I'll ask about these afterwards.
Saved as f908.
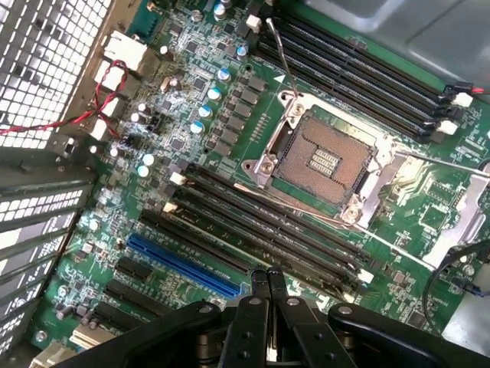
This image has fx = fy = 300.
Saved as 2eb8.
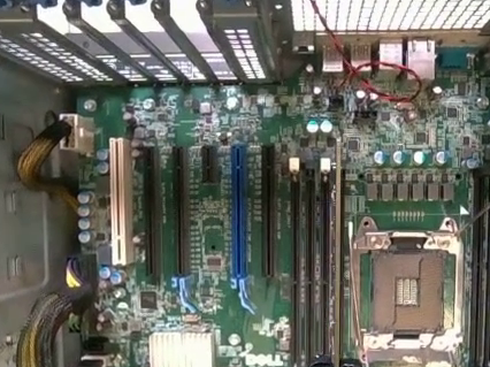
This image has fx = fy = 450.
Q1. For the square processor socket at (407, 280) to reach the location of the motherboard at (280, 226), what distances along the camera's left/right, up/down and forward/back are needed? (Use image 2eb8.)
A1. left 0.088 m, up 0.037 m, forward 0.002 m

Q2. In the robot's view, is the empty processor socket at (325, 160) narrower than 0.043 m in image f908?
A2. nope

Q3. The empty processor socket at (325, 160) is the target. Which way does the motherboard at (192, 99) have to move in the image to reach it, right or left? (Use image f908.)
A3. right

